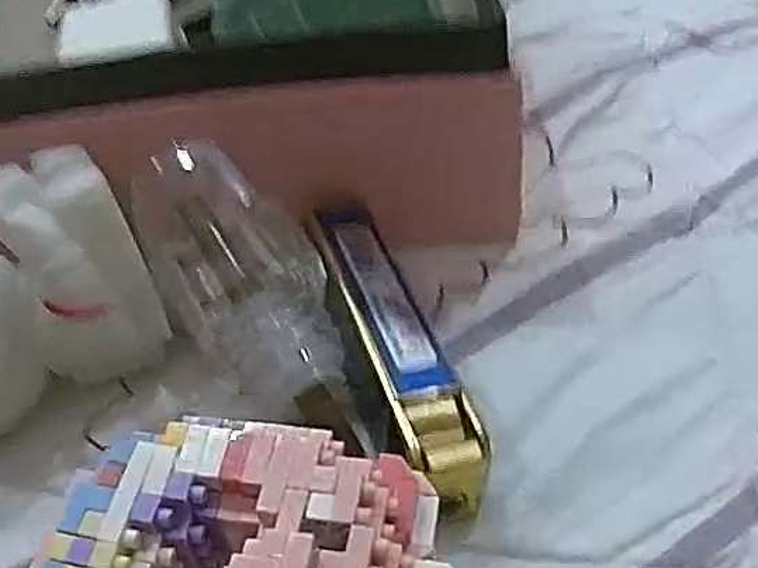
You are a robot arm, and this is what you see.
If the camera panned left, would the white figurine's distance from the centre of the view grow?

no

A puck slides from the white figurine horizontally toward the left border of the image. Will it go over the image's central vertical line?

no

